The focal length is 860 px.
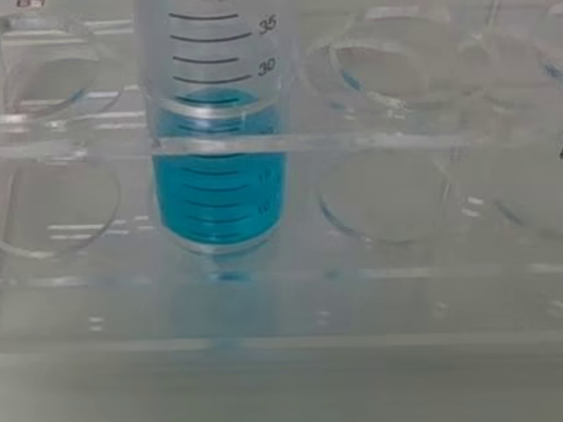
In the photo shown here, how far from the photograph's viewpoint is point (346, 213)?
0.733 feet

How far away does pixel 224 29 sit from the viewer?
0.452ft

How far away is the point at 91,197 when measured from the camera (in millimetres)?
231

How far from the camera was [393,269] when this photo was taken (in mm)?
220

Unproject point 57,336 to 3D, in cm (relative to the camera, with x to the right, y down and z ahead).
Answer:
(-5.6, 3.1, 21.0)

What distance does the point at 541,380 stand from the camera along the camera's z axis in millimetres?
214

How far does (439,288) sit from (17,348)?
0.11 m

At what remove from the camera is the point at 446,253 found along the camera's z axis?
0.744 ft

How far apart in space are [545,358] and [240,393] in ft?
0.24

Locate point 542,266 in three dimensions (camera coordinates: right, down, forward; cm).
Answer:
(6.4, 1.4, 22.7)

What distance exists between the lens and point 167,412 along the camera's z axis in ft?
0.67

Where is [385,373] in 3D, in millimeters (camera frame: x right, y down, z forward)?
(24, 39, 213)

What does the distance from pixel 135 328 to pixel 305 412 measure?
4.6 cm

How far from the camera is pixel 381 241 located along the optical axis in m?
0.22

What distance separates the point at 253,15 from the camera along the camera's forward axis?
138 millimetres

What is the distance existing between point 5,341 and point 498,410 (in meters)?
0.12
